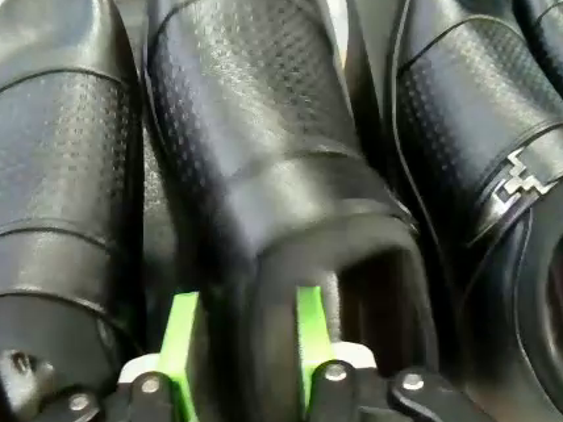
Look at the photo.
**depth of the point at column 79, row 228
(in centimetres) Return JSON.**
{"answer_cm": 13.5}

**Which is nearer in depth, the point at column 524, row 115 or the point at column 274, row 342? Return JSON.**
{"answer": "point at column 274, row 342"}

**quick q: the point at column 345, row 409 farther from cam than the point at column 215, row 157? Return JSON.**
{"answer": false}

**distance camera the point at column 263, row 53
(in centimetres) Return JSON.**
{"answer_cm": 14.8}

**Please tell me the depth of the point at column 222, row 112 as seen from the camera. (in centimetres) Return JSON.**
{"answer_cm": 14.3}

